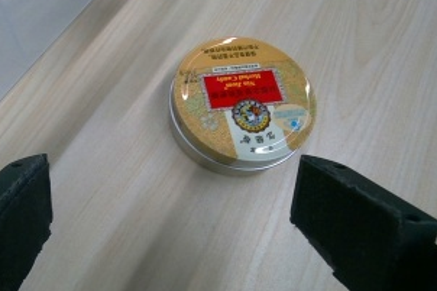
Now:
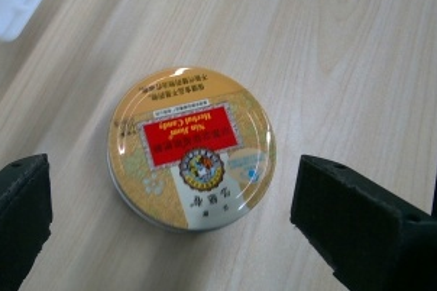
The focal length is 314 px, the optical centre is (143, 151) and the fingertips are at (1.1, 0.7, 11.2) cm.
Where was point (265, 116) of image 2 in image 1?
[308, 82]
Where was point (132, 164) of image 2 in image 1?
[192, 104]
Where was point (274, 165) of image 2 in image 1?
[314, 120]
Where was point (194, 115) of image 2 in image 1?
[246, 74]
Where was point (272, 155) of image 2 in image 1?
[313, 112]
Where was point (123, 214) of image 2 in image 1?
[176, 155]
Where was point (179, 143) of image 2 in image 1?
[233, 93]
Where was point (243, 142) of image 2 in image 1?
[288, 99]
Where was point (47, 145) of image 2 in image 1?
[114, 95]
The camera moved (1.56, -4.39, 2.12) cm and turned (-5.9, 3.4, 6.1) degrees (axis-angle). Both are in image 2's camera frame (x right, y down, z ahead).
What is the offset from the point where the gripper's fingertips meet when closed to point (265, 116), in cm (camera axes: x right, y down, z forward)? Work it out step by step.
In image 1: (308, 82)
Lens distortion: small
Corrected for the turn = (308, 82) rotated by (5.9, -3.4, -6.1) degrees = (280, 33)
Shift in y = 33 − 116 = -83 px
Pixels from centre = 33 − 151 = -118 px
Depth = (focal length × move down − pixels from centre × move ahead) / shift = (314 × (-4.39) − (-118) × 2.12) / (-83) = (-1378.46 − (-250.16)) / (-83) = -1128.3 / (-83) = 13.6 cm
Right of the camera = (x − centre x) × depth / focal length = (265 − 143) × 13.6 / 314 = 5.3 cm
Down from the camera = (y − centre y) × depth / focal length = (116 − 151) × 13.6 / 314 = -1.5 cm
From the fingertips = (right, down, depth) − fingertips = (5.3, -1.5, 13.6) − (1.1, 0.7, 11.2) = (4.2, -2.2, 2.4) cm
Between the fingers? no
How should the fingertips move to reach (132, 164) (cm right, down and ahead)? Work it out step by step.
In image 1: (192, 104)
Lens distortion: small
Corrected for the turn = (192, 104) rotated by (5.9, -3.4, -6.1) degrees = (167, 67)
Shift in y = 67 − 164 = -97 px
Pixels from centre = 67 − 151 = -84 px
Depth = (focal length × move down − pixels from centre × move ahead) / shift = (314 × (-4.39) − (-84) × 2.12) / (-97) = (-1378.46 − (-178.08)) / (-97) = -1200.38 / (-97) = 12.4 cm
Right of the camera = (x − centre x) × depth / focal length = (132 − 143) × 12.4 / 314 = -0.4 cm
Down from the camera = (y − centre y) × depth / focal length = (164 − 151) × 12.4 / 314 = 0.5 cm
From the fingertips = (right, down, depth) − fingertips = (-0.4, 0.5, 12.4) − (1.1, 0.7, 11.2) = (-1.5, -0.2, 1.2) cm
Between the fingers? maybe
